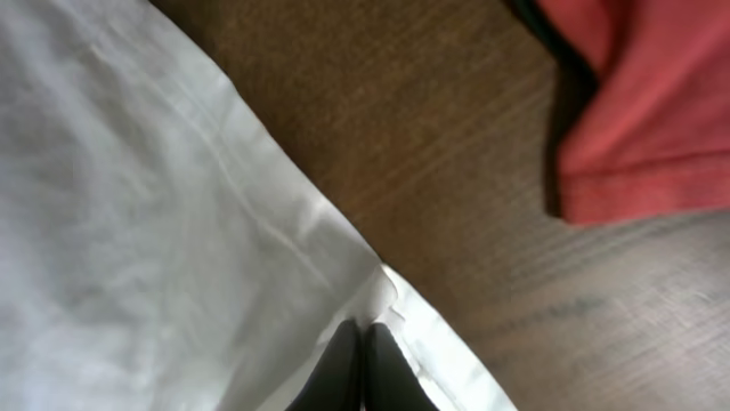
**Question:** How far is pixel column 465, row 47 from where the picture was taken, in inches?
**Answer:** That's 4.4 inches.

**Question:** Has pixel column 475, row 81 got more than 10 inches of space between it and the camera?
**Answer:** no

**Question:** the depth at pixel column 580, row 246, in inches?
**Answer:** Somewhere near 4.5 inches.

